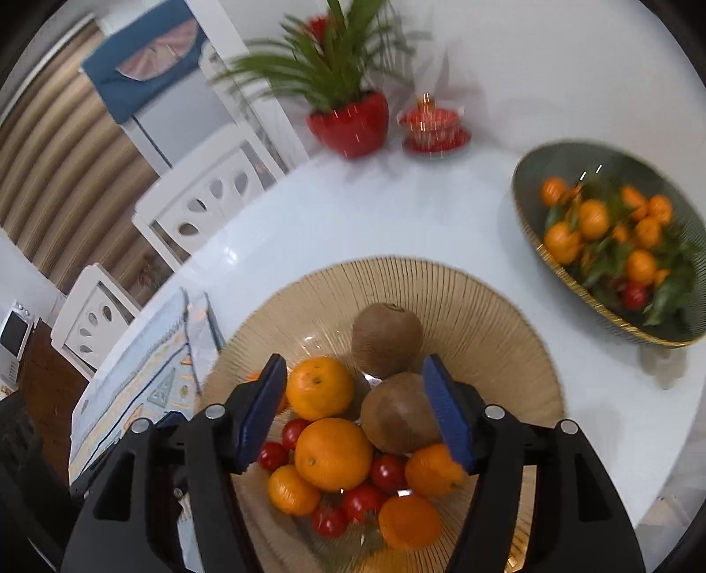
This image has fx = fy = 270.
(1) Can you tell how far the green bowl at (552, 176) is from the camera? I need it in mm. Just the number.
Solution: 227
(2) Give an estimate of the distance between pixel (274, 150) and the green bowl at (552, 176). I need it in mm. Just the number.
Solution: 724
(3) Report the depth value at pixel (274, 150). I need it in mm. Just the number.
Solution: 707
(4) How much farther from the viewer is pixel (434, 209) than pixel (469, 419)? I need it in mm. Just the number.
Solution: 261
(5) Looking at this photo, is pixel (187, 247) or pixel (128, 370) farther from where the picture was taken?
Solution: pixel (187, 247)
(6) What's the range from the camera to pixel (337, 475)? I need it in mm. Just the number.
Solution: 154
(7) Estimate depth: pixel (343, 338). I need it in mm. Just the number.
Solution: 242
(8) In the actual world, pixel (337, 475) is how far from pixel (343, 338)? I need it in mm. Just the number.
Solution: 121
